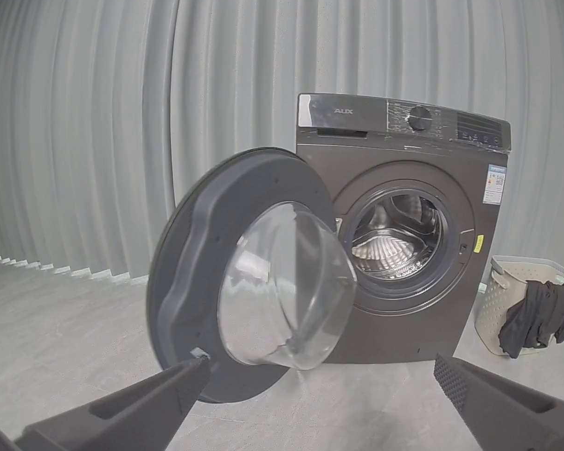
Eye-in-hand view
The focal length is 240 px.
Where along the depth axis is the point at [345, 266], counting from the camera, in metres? 0.454
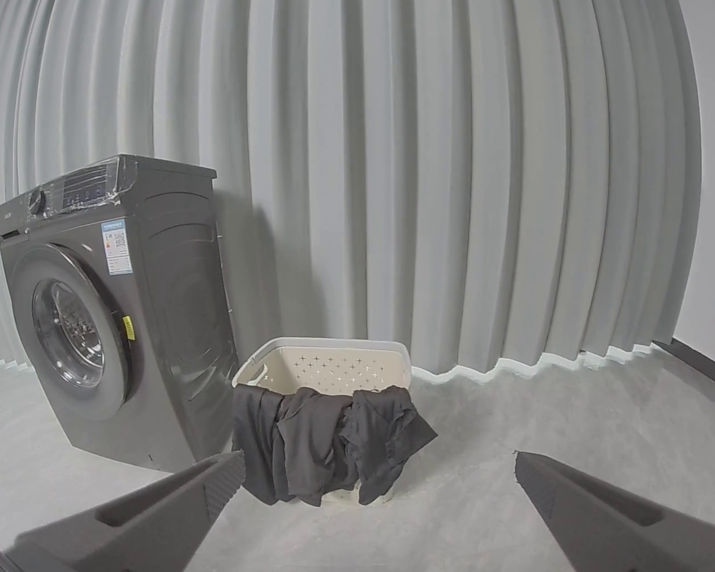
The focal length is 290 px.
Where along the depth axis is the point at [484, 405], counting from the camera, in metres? 0.970
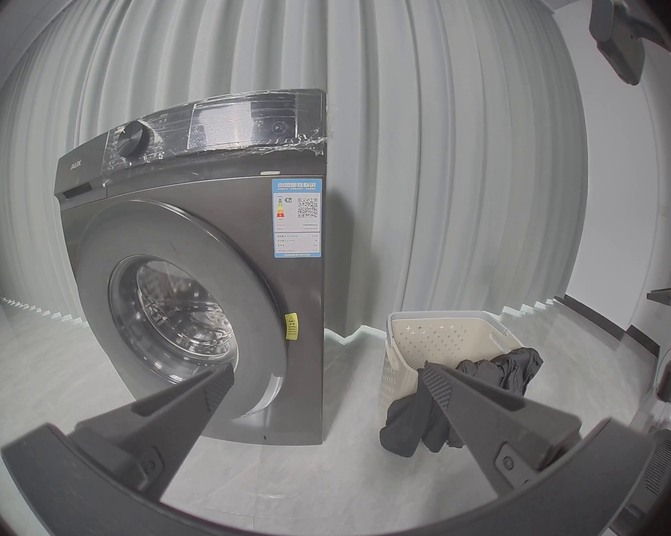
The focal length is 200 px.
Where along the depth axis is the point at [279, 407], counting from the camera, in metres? 0.405
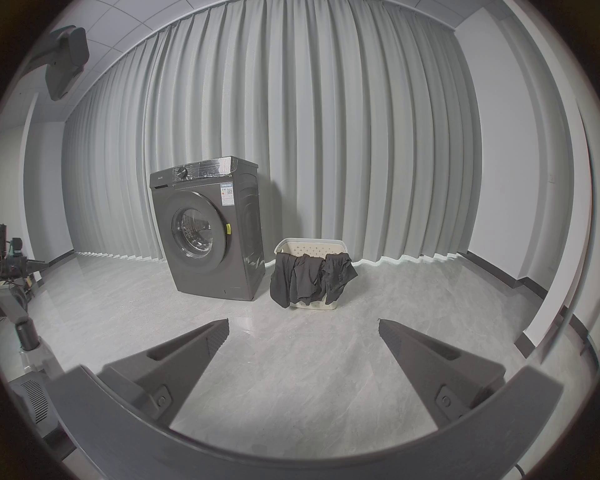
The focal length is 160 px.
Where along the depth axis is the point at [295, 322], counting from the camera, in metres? 0.810
